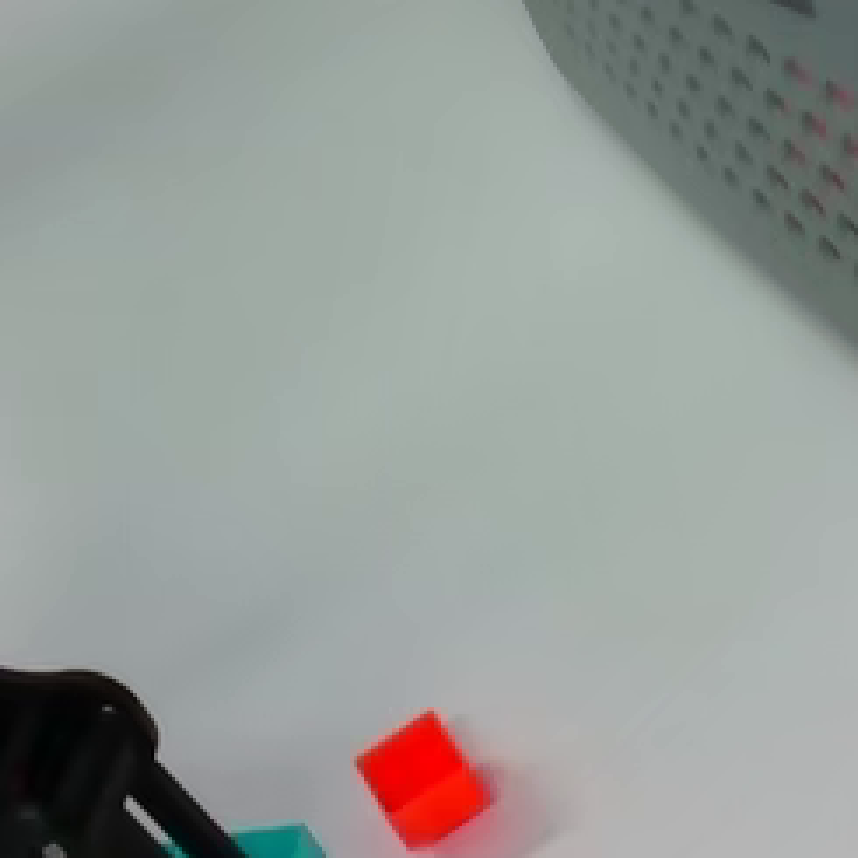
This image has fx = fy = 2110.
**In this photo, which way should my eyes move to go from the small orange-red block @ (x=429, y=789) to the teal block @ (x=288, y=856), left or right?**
left

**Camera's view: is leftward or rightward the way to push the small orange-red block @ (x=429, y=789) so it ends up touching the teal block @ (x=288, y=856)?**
leftward

